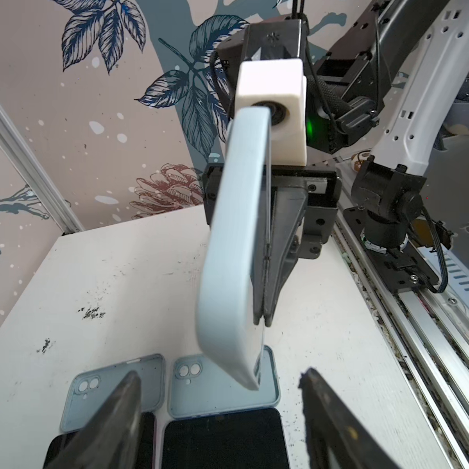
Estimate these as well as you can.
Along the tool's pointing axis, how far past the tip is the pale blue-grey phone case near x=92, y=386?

about 7.8 inches

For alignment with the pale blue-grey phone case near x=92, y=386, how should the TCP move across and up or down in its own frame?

7.7 inches left, then 11.7 inches down

